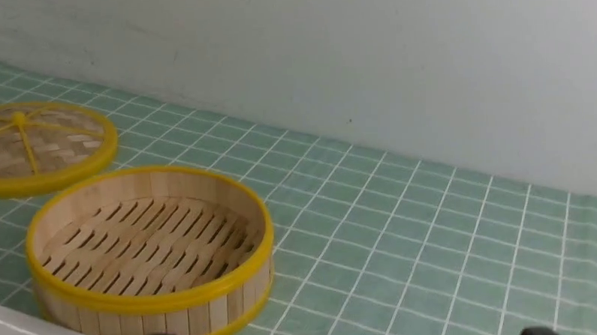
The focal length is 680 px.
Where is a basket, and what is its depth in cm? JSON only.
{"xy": [150, 238], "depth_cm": 68.9}
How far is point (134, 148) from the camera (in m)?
0.901
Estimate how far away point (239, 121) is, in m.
0.986
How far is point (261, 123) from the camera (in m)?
0.981
